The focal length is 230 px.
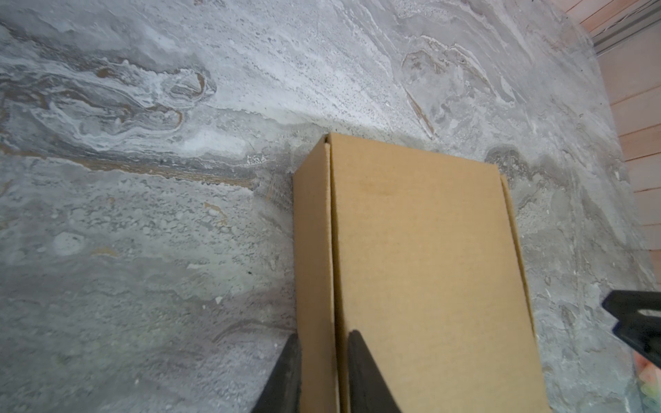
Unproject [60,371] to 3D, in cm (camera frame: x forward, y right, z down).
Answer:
(9.8, -11.2, 6.4)

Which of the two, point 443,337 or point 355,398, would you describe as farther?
point 443,337

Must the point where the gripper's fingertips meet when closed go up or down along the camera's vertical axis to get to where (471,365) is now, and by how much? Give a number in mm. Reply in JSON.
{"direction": "down", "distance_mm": 23}

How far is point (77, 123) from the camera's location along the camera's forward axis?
0.371ft

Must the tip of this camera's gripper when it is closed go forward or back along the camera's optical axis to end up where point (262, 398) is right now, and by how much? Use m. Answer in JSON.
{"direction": "back", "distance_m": 0.031}

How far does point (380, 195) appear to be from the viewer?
0.118 metres

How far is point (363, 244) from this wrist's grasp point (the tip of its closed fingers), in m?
0.042

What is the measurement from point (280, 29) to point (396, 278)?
0.180 meters

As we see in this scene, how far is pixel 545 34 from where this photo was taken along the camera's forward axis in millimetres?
392

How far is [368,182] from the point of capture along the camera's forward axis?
0.117 meters

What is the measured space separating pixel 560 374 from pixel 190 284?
0.379 metres

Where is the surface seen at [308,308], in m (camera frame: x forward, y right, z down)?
(0.122, -0.008, 0.048)

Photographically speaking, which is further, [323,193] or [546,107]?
[546,107]

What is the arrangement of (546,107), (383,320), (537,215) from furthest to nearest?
(546,107)
(537,215)
(383,320)

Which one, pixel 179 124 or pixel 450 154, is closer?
pixel 179 124

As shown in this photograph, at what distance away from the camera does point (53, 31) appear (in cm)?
11.5

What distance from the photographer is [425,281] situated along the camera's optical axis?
118mm

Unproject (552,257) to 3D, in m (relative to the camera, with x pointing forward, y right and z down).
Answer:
(0.286, 0.281, 0.054)

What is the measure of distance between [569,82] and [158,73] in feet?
1.992

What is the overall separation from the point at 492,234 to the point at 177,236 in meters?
0.186

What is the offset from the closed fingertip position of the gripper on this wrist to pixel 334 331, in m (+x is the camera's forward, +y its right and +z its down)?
(0.004, 0.004, -0.002)

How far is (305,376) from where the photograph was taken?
0.393 feet

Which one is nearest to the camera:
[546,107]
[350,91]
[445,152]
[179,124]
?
[179,124]

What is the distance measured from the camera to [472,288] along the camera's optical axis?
0.130m

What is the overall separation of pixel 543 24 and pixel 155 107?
1.928 ft

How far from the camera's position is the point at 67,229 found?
106 mm

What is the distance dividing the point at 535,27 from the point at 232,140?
52.3 centimetres
